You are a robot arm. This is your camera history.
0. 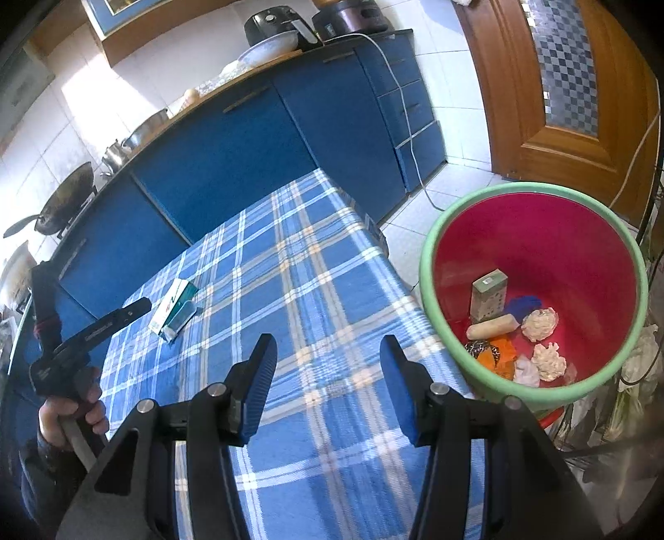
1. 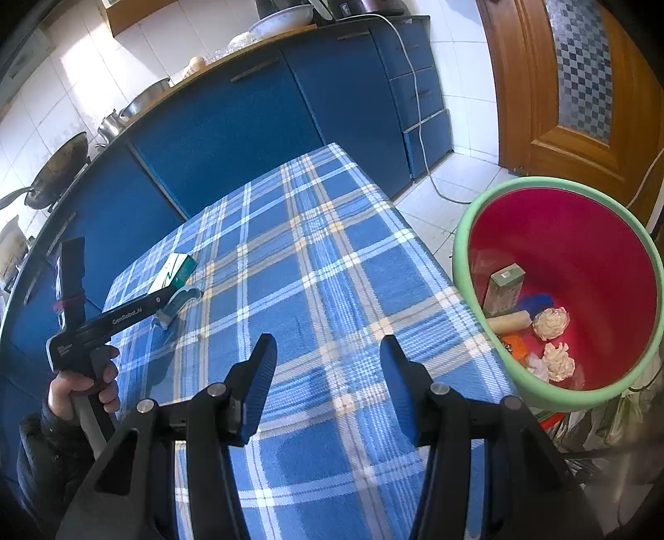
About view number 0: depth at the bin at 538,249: 268 mm
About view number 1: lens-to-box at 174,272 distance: 272 mm
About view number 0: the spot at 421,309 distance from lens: 176 mm
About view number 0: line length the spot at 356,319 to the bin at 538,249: 293 mm
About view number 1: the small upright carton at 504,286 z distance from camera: 301 mm
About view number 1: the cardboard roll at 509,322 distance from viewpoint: 305 mm
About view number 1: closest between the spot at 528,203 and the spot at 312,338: The spot at 312,338
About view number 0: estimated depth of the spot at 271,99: 606 mm
